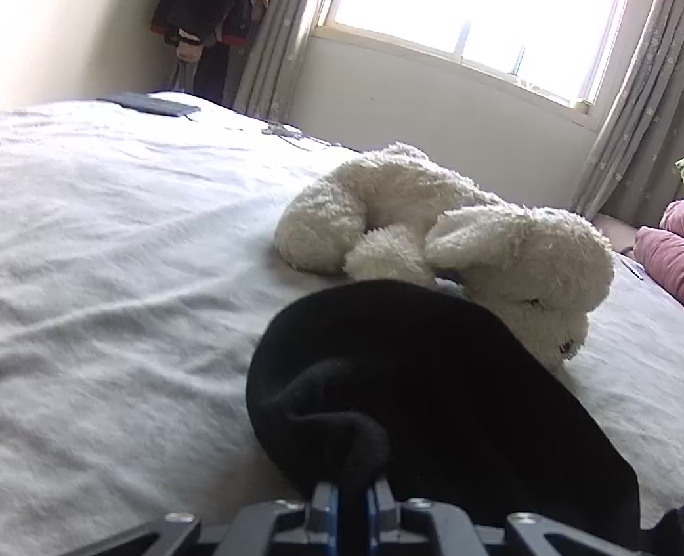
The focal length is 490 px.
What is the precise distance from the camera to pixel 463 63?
2168 millimetres

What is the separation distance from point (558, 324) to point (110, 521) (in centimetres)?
32.5

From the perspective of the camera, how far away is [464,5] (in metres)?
2.16

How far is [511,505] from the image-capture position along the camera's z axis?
0.16 metres

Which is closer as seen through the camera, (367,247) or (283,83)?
(367,247)

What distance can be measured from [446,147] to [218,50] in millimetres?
1186

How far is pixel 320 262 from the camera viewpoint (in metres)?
0.38

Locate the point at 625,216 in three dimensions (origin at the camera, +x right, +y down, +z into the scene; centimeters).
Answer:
(131.6, -34.2, 202.7)

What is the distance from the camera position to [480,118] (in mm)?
2187

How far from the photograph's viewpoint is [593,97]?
204.9 centimetres

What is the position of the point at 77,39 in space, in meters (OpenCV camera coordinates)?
(-1.031, -0.998, 1.584)

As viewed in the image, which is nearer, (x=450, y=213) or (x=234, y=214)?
(x=450, y=213)

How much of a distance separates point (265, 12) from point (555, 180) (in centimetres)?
157.3

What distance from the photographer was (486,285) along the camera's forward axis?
1.150 ft

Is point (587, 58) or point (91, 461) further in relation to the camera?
point (587, 58)

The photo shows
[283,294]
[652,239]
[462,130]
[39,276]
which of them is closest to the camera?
[39,276]

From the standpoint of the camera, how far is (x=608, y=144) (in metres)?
1.94

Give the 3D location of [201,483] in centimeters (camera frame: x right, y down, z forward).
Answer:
(-5.1, 7.2, 15.9)

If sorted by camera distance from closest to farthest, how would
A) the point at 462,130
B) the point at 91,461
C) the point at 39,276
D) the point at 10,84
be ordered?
the point at 91,461 → the point at 39,276 → the point at 10,84 → the point at 462,130

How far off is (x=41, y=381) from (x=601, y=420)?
0.34m

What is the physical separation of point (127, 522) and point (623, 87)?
7.829ft

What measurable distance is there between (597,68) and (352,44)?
121.3 centimetres

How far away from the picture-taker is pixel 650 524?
203 mm
